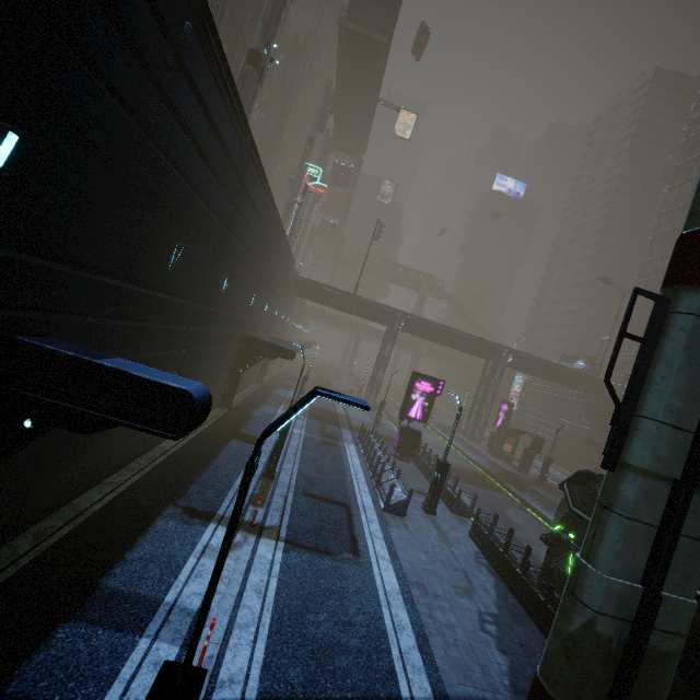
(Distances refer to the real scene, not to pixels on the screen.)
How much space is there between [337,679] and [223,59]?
16025mm

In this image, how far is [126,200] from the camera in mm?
7832

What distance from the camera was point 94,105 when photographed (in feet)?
19.5

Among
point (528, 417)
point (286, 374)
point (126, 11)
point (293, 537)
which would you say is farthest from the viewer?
point (528, 417)

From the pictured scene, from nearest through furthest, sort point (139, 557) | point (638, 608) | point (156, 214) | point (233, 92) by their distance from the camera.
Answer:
point (638, 608) → point (139, 557) → point (156, 214) → point (233, 92)

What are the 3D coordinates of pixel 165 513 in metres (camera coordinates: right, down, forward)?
(-5.28, 4.69, 10.03)

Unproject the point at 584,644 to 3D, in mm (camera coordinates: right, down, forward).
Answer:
(4205, 5283, 6273)

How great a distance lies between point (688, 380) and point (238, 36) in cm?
3962

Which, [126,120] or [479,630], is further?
[479,630]

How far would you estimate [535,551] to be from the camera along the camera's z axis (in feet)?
61.2

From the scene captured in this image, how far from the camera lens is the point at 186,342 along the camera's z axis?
44.2ft

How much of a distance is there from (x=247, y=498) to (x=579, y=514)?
1138 cm

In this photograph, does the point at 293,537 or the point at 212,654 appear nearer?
the point at 212,654

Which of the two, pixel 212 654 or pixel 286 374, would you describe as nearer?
pixel 212 654

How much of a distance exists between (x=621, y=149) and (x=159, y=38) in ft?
326

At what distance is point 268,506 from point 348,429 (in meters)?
15.9

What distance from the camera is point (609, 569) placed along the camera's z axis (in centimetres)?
632

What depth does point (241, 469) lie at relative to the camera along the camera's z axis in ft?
47.3

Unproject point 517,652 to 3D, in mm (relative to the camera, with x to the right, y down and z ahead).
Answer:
(4343, 7824, 9055)

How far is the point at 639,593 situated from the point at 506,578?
6897mm

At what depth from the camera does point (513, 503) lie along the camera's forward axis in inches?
1032

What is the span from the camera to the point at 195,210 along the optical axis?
10719mm

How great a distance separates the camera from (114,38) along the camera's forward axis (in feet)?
19.4
